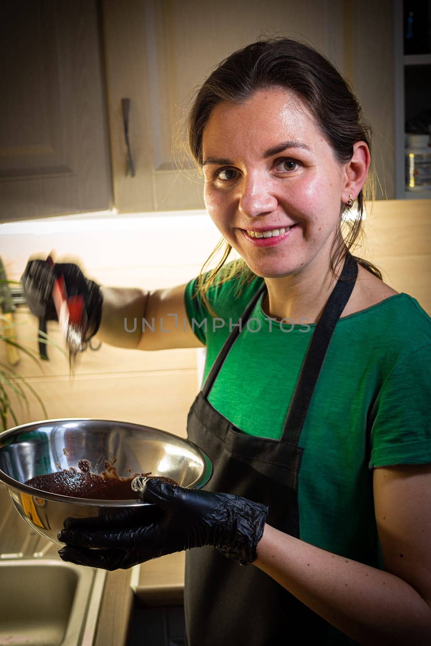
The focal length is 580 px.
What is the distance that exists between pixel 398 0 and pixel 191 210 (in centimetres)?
65

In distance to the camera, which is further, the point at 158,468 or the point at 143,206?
the point at 143,206

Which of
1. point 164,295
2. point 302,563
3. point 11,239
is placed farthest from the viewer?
point 11,239

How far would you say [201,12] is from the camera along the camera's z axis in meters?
1.30

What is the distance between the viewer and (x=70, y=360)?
1.77 meters

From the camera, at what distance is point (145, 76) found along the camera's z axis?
1.30 meters

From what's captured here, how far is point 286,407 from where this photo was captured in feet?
2.96

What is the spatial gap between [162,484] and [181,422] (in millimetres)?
1198

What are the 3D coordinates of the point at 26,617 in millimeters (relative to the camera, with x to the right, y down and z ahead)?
(-432, 674, 1332)

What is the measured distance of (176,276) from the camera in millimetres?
1800

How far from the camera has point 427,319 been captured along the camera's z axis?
0.83 meters

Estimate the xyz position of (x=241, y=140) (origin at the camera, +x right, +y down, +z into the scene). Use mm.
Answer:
(37, -262, 835)

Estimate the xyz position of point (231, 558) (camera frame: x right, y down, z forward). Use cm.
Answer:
(2, 33, 82)

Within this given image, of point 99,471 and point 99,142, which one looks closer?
point 99,471

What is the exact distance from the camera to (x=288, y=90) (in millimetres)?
846

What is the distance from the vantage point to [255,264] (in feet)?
2.91

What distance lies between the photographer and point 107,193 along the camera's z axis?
1.34 metres

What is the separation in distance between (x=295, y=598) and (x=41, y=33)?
122cm

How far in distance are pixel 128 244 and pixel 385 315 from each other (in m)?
1.09

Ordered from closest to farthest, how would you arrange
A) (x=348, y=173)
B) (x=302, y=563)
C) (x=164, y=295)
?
(x=302, y=563) → (x=348, y=173) → (x=164, y=295)

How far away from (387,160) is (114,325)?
745 mm

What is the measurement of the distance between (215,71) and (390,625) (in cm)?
83

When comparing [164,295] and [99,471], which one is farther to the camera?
[164,295]
